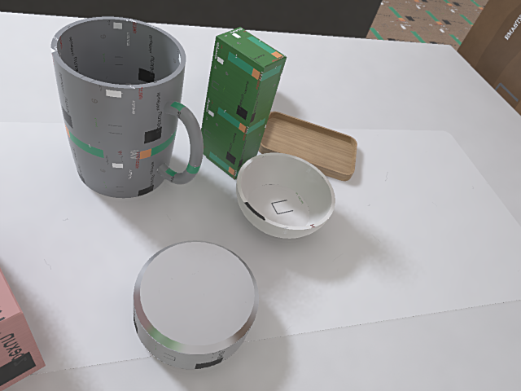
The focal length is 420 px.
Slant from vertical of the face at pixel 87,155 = 4 deg
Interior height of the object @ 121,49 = 11.0 centimetres
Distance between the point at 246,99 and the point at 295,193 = 10.7 centimetres
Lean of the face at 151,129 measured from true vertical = 2 deg
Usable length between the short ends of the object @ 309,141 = 10.2 centimetres
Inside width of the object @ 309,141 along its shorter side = 6.3 centimetres
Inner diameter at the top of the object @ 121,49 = 8.4 centimetres
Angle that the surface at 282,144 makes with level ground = 0 deg
